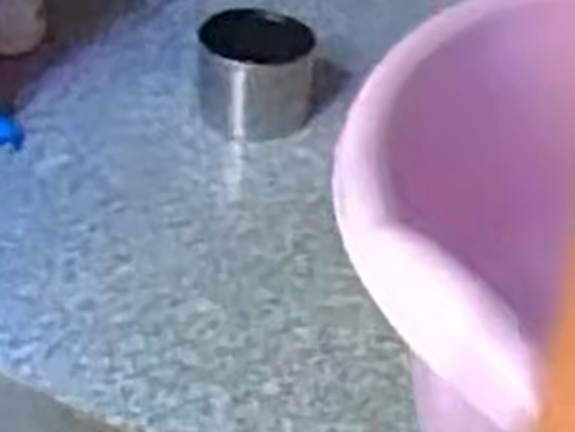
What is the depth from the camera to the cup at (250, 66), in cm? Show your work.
Opposite edges: (257, 7), (257, 143)
Actual size parallel to the image plane ≈ 11.1 cm
Apparent size = 143 − 7 = 136 px
Focal length ≈ 1410 px
Distance from the camera = focal length × actual size ÷ apparent size = 1410 × 11.1 ÷ 136 = 115.1 cm
